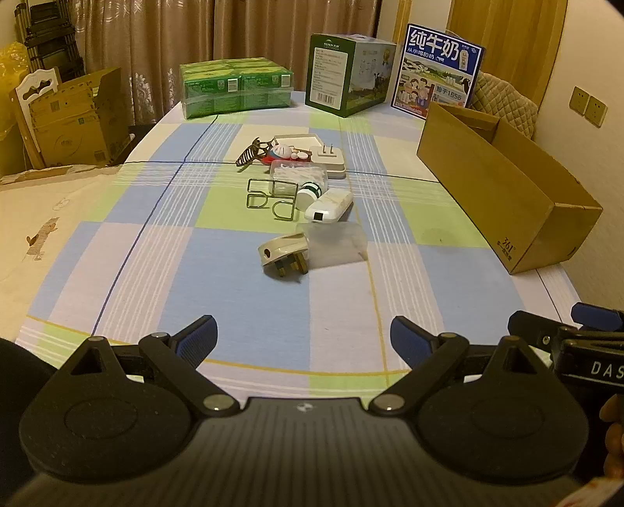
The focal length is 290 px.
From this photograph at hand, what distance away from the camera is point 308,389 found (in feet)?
0.758

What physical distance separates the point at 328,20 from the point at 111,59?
1.314m

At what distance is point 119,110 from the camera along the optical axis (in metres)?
1.042

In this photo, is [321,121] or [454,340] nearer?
[454,340]

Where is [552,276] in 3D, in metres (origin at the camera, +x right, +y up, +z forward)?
(0.411, -0.047, 0.353)

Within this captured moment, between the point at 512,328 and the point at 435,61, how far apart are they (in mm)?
774

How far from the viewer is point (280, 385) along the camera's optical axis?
0.231 metres

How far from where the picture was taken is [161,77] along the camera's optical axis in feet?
4.563

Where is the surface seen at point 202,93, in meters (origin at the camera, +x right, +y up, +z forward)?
(-0.232, 0.351, 0.567)

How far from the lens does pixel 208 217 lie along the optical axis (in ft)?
1.226

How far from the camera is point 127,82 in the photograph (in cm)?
134.3

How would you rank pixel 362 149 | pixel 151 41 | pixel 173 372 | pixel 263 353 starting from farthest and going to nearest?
pixel 151 41
pixel 362 149
pixel 263 353
pixel 173 372

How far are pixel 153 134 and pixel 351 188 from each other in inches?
17.40

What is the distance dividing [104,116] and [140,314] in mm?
1124

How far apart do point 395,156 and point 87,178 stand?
1.094 meters

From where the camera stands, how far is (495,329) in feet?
0.932

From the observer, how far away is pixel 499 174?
1.137 feet

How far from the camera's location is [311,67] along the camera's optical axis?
2.076ft

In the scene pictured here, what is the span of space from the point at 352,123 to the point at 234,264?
1.647 ft

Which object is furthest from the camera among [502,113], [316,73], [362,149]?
[502,113]

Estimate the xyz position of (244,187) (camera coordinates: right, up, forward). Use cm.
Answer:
(-9.2, 9.3, 43.1)

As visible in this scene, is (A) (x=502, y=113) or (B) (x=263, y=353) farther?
(A) (x=502, y=113)

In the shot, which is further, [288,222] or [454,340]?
[288,222]
